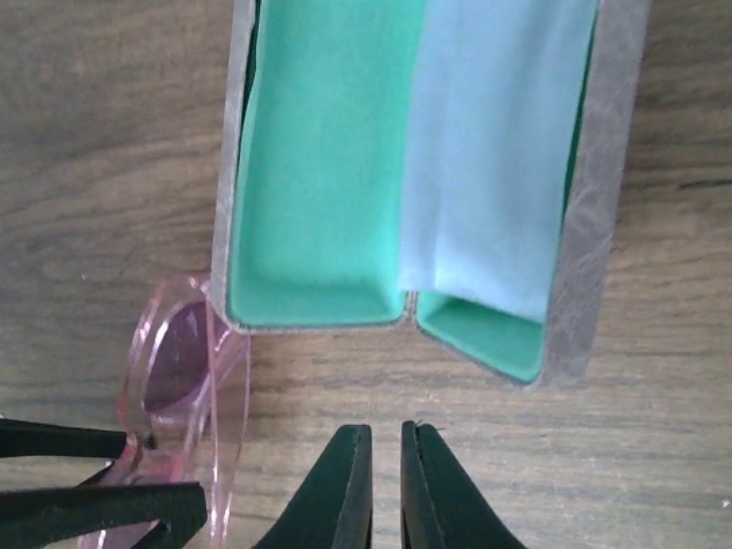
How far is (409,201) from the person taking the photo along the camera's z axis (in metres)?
0.174

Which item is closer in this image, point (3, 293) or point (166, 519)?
point (166, 519)

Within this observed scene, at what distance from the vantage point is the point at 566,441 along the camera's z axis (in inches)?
7.05

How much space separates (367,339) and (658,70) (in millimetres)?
133

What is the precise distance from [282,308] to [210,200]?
0.257 ft

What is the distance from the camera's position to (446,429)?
0.193 m

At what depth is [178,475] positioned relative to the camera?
21.5cm

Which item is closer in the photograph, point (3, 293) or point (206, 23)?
point (206, 23)

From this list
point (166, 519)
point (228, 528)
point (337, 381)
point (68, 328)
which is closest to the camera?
point (166, 519)

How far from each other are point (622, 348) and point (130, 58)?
0.225m

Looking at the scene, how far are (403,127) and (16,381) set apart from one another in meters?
0.228

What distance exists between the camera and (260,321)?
155mm

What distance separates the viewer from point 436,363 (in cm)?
19.2

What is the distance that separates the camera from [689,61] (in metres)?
0.157

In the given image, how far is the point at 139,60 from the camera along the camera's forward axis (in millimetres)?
222

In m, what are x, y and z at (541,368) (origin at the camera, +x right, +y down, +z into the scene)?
(0.042, 0.022, 0.125)

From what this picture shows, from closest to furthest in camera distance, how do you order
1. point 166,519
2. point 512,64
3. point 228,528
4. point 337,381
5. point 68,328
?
point 512,64 → point 166,519 → point 337,381 → point 228,528 → point 68,328

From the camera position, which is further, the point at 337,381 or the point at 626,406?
the point at 337,381

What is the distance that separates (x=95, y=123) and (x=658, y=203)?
0.749 feet

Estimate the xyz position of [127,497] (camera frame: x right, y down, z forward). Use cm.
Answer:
(-7.4, 6.9, 16.5)

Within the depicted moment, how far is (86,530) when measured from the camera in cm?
15.5

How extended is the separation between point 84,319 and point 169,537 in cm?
11.4

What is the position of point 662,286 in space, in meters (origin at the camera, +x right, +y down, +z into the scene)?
(0.095, 0.004, 0.165)
